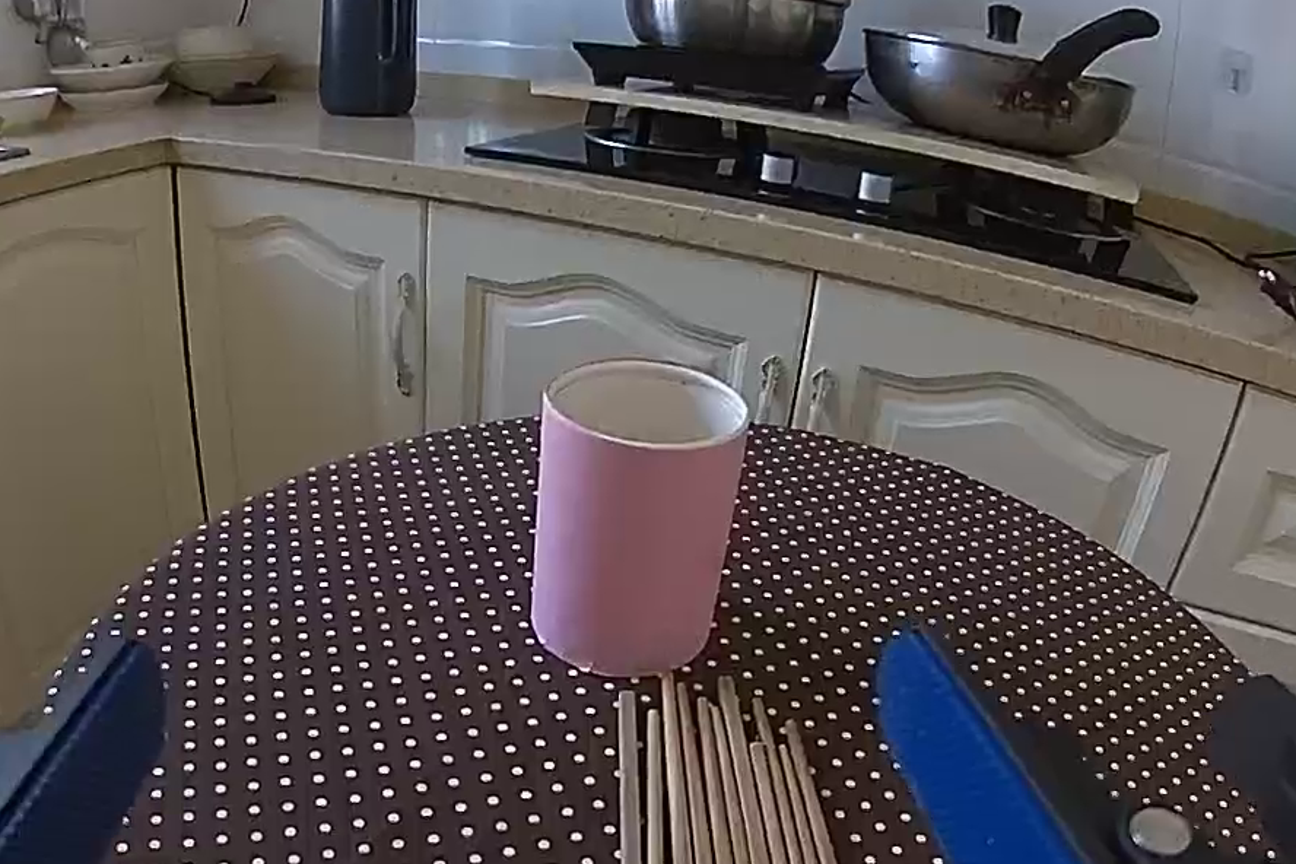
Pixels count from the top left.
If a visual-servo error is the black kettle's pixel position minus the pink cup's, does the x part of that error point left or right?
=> left
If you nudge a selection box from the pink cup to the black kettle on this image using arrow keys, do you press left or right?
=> left
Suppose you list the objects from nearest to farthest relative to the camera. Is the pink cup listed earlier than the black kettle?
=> yes
